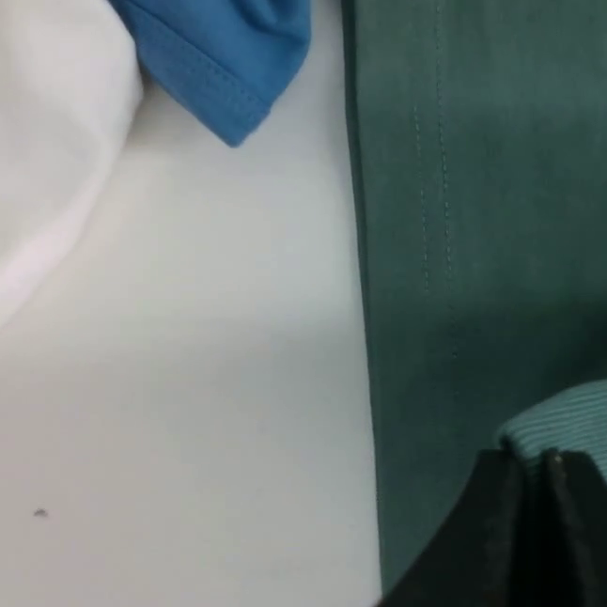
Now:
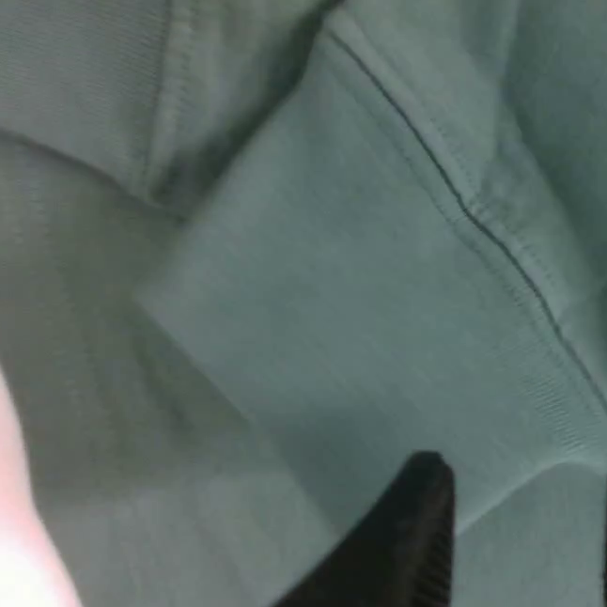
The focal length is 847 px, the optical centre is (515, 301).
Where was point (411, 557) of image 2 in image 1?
on the gripper
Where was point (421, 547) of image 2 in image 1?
on the gripper
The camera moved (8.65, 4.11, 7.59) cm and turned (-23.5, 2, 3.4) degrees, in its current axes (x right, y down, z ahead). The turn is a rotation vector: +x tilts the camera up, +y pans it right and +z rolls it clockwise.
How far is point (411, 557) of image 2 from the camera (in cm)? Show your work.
Same point in image 1: it moves with the camera, so can't triangulate
Depth by eye ≈ 8.6 cm
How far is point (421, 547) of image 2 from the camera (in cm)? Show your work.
Same point in image 1: it moves with the camera, so can't triangulate
Depth by eye ≈ 8.8 cm
